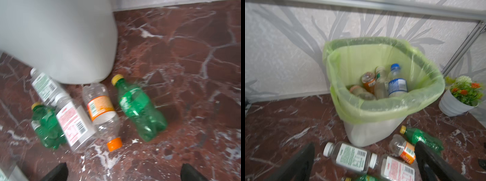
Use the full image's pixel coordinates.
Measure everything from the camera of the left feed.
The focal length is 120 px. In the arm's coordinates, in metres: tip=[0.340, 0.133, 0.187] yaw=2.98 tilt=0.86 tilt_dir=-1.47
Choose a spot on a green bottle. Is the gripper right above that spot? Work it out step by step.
Green bottle: pixel (140, 111)
Going straight down, the gripper lands at: (145, 155)
Offset right in the image ≈ 0.001 m
Offset up in the image ≈ 0.080 m
Image right, in the arm's axes = (cos(yaw), sin(yaw)) = (cos(2.98), sin(2.98)) = (-0.987, 0.161)
Image up, in the arm's axes = (-sin(yaw), cos(yaw)) = (-0.161, -0.987)
Move = offset right × image right + offset up × image up = 0.001 × (-0.987, 0.161) + 0.080 × (-0.161, -0.987) = (-0.014, -0.079) m
Goal = tip + move = (0.340, 0.133) + (-0.014, -0.079) = (0.326, 0.054) m
Length of the move = √((-0.014)² + (-0.079)²) = 0.080 m
Lined up (within 0.02 m)? 0.080 ≥ 0.02, so no
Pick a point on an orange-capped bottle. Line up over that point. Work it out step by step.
Orange-capped bottle: pixel (101, 113)
Going straight down, the gripper lands at: (145, 155)
Offset right in the image ≈ -0.081 m
Offset up in the image ≈ 0.081 m
Image right, in the arm's axes = (cos(yaw), sin(yaw)) = (cos(2.98), sin(2.98)) = (-0.987, 0.161)
Image up, in the arm's axes = (-sin(yaw), cos(yaw)) = (-0.161, -0.987)
Move = offset right × image right + offset up × image up = -0.081 × (-0.987, 0.161) + 0.081 × (-0.161, -0.987) = (0.067, -0.093) m
Goal = tip + move = (0.340, 0.133) + (0.067, -0.093) = (0.407, 0.040) m
Length of the move = √(0.067² + (-0.093)²) = 0.115 m
Lined up to begin with (within 0.02 m)? 0.115 ≥ 0.02, so no
